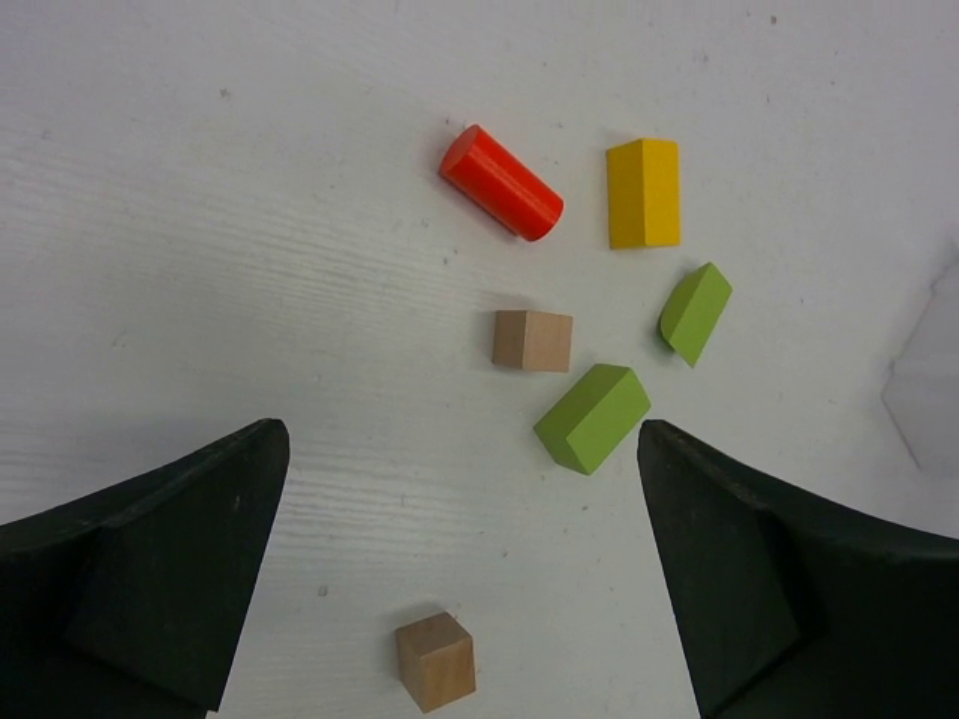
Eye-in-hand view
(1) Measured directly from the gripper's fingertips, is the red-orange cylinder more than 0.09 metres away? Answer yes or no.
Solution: yes
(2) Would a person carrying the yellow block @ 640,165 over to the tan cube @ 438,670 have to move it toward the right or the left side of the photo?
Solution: left
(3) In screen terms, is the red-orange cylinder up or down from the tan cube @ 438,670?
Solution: up
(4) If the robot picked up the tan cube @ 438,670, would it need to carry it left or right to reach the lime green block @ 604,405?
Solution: right
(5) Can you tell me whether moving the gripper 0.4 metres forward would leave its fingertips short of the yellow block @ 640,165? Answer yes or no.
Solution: no
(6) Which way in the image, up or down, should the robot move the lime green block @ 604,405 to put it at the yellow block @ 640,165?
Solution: up
